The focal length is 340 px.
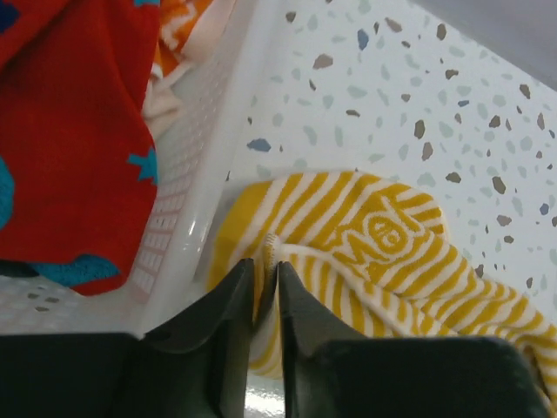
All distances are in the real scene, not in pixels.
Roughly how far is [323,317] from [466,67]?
38.8cm

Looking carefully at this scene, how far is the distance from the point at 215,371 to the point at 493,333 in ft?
1.140

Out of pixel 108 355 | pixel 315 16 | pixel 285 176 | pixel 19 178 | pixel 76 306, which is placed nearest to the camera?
pixel 108 355

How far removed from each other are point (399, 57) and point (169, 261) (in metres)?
0.309

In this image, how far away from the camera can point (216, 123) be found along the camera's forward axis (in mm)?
163

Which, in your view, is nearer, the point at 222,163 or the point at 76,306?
the point at 222,163

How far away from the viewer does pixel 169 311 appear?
0.483 ft

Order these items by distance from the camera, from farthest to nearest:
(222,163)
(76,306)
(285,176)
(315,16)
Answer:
(315,16) → (285,176) → (76,306) → (222,163)

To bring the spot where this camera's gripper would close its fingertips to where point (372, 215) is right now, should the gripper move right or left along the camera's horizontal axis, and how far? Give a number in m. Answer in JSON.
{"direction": "right", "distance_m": 0.083}

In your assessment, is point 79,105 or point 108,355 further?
point 79,105

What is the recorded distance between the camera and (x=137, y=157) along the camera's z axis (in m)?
0.211

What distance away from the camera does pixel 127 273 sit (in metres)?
0.198

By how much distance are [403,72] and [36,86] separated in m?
0.307

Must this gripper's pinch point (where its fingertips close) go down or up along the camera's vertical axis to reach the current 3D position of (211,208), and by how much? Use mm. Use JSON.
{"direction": "up", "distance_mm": 26}

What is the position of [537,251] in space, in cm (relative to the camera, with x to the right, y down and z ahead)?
(27.8, 4.3, 36.8)

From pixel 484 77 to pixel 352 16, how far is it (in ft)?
0.556

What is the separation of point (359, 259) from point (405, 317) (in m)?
0.066

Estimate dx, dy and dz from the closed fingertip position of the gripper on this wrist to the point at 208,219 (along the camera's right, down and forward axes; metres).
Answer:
(-0.027, -0.021, 0.010)

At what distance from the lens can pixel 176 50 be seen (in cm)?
23.6

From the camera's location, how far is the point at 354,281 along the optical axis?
278 millimetres

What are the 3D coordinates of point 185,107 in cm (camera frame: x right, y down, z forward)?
(-7.0, -7.4, 24.2)

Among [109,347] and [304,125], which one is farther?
[304,125]

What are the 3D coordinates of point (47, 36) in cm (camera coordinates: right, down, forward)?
(-12.3, -9.1, 17.4)

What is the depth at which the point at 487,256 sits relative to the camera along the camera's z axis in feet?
1.131

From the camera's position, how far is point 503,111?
1.240 ft

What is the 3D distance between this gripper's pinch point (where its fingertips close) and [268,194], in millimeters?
119

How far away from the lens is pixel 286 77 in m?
0.296
